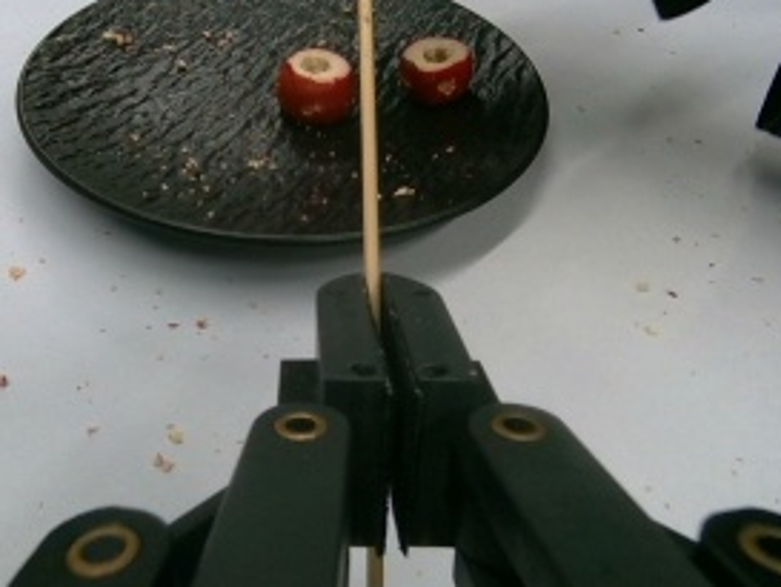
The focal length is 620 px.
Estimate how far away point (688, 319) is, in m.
0.200
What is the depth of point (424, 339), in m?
0.086
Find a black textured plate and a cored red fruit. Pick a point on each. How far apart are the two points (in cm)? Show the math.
Black textured plate: pixel (155, 127), depth ~ 24.1 cm
Cored red fruit: pixel (436, 67), depth ~ 24.6 cm
Gap in the image plane ~ 11.3 cm
Depth gap = 24.6 - 24.1 = 0.5 cm
Straight-line distance = sqrt(gap in the image plane**2 + depth gap**2) = sqrt(11.3**2 + 0.5**2) = 11.3 cm
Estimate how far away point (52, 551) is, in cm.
5.7
